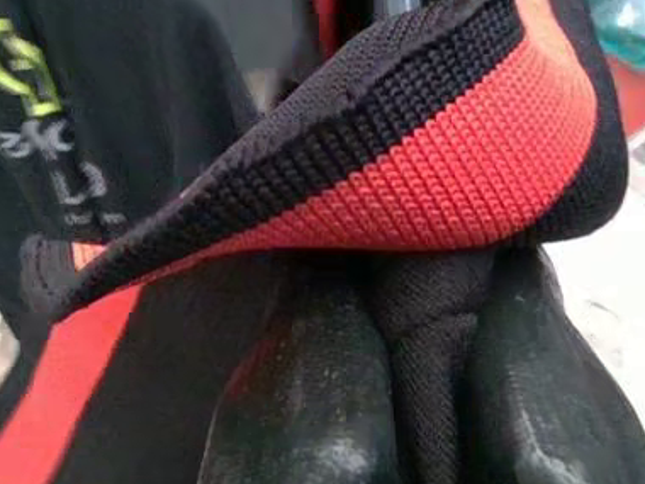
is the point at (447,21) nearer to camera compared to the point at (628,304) Yep
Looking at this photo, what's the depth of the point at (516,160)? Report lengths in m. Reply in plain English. Around 0.064m.
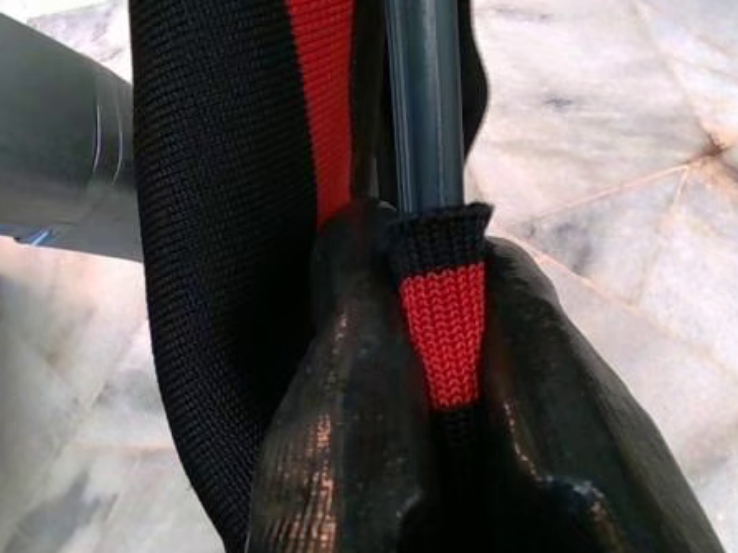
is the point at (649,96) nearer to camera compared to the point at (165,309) Nope
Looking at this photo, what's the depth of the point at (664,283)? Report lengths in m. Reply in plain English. Around 0.753m.
